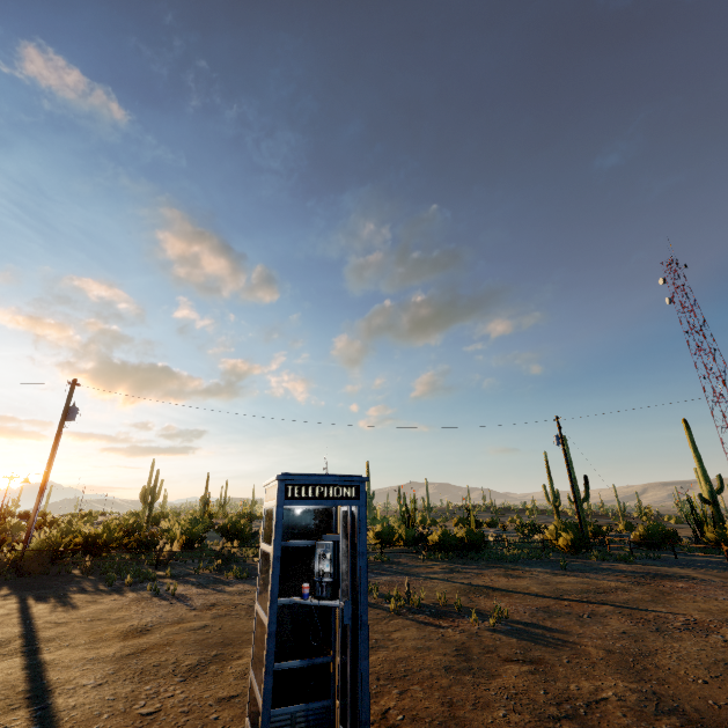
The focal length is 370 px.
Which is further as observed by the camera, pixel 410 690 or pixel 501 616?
pixel 501 616

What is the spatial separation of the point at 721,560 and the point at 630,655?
2131 cm

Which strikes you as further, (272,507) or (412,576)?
(412,576)

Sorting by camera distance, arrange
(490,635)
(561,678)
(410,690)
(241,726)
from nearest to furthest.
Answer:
(241,726) < (410,690) < (561,678) < (490,635)

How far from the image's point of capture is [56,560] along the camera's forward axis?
49.1 feet

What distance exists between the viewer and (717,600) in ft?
34.2

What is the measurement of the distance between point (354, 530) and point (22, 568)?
17.3 metres

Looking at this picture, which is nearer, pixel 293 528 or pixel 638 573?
pixel 293 528

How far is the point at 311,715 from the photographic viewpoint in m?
3.97

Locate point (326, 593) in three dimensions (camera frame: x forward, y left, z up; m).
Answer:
(4.20, 0.42, -2.66)

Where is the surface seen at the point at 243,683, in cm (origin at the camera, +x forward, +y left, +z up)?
(543, 178, -478)

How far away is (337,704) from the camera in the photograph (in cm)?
404

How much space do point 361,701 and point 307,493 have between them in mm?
1896

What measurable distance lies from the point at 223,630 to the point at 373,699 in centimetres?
455

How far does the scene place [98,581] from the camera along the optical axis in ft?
43.1

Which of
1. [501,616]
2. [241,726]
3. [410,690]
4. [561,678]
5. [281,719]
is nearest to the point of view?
[281,719]

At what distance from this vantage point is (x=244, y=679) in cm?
555

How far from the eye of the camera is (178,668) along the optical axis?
5970 mm

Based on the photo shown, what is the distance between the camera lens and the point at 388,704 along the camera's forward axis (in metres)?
4.86

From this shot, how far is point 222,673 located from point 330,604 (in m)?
3.41

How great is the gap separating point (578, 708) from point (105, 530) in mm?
21808

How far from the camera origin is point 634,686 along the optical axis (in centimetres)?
529

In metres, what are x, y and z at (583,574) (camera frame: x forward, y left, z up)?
(15.17, -9.00, -8.81)
